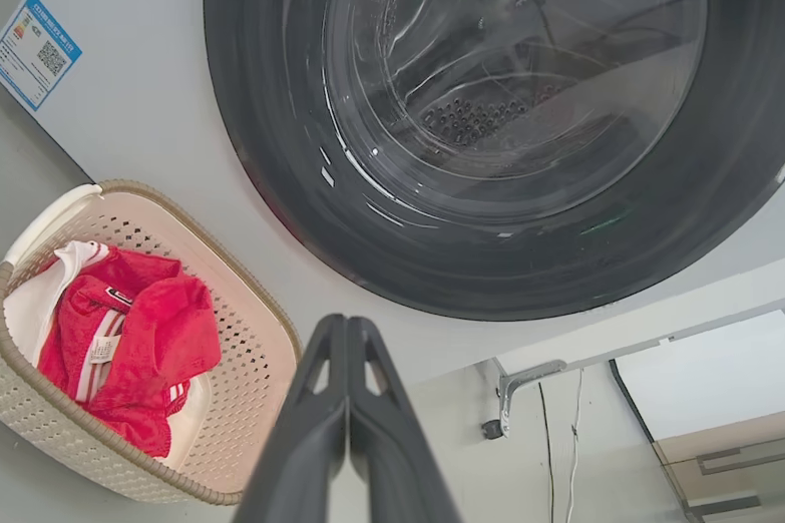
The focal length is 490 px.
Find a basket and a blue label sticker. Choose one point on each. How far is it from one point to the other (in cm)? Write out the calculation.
Basket: pixel (120, 214), depth ~ 43.2 cm
Blue label sticker: pixel (36, 54), depth ~ 45.3 cm
Difference across the image ~ 18.4 cm
Depth difference = 45.3 - 43.2 = 2.1 cm
Distance = sqrt(difference across the image**2 + depth difference**2) = sqrt(18.4**2 + 2.1**2) = 18.5 cm
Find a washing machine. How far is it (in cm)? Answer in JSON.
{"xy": [508, 111], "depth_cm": 43.9}
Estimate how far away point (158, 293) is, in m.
0.458
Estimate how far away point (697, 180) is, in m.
0.373
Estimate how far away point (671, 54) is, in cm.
35.8
